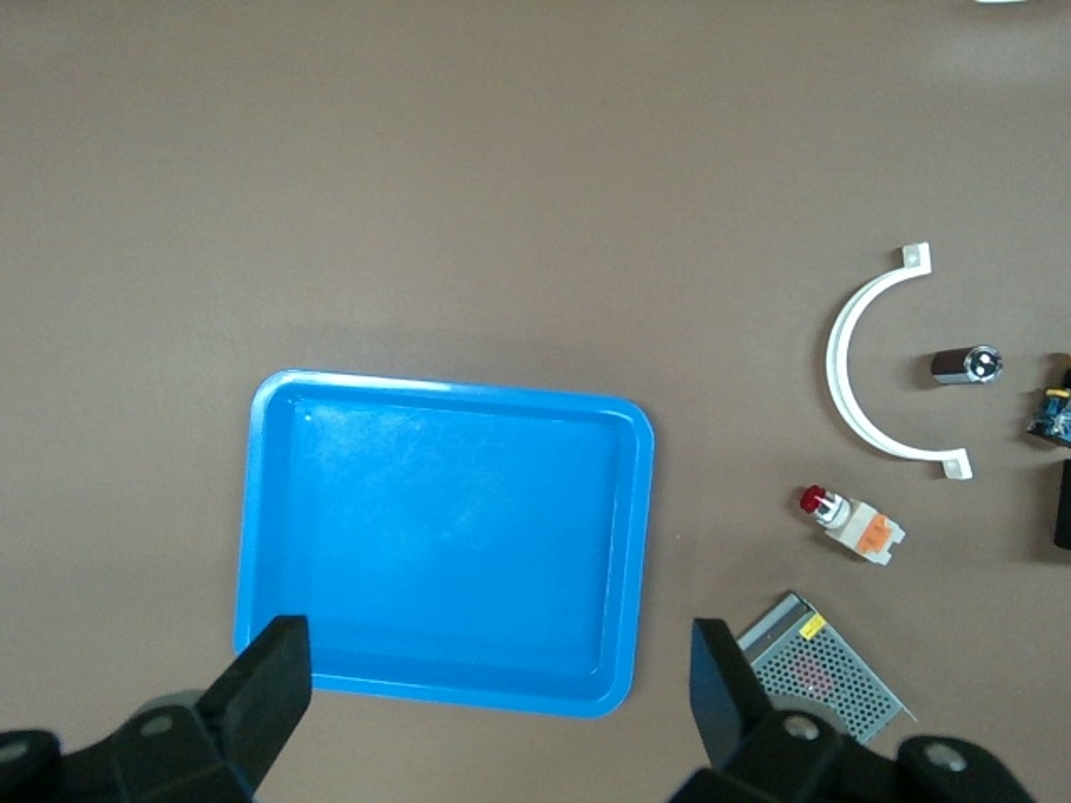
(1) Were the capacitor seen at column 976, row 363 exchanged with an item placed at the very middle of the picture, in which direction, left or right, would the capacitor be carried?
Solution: left
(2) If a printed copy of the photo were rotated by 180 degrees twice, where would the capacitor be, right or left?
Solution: right
